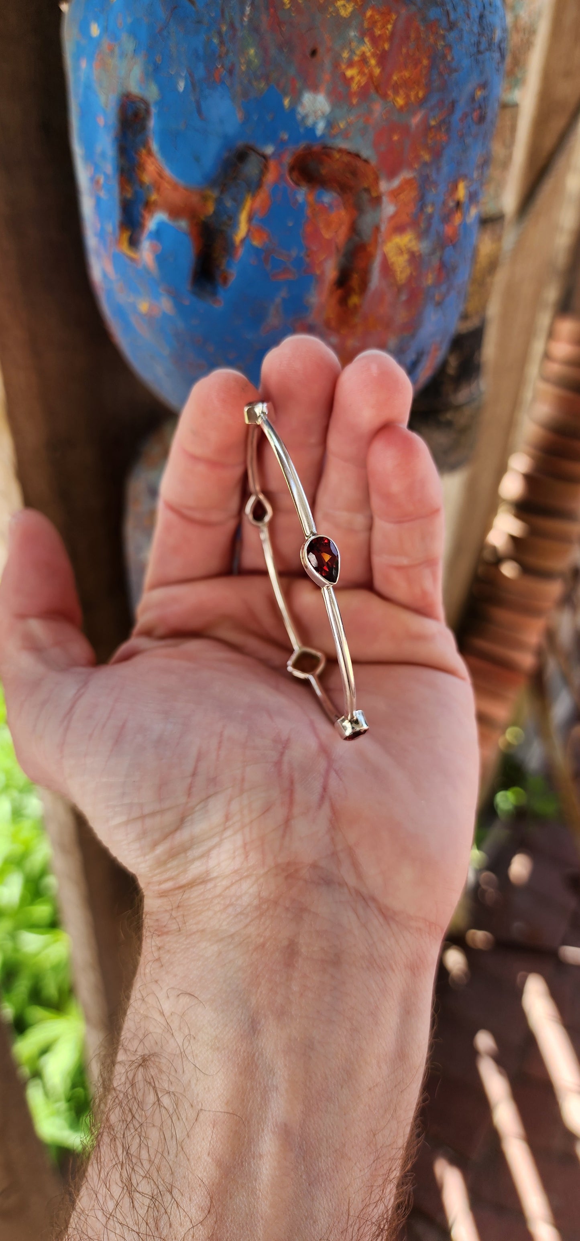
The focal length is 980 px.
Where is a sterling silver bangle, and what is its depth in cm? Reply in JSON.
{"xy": [316, 570], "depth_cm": 17.9}
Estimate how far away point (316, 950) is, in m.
0.179
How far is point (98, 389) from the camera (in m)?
0.258
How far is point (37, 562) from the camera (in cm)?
21.2
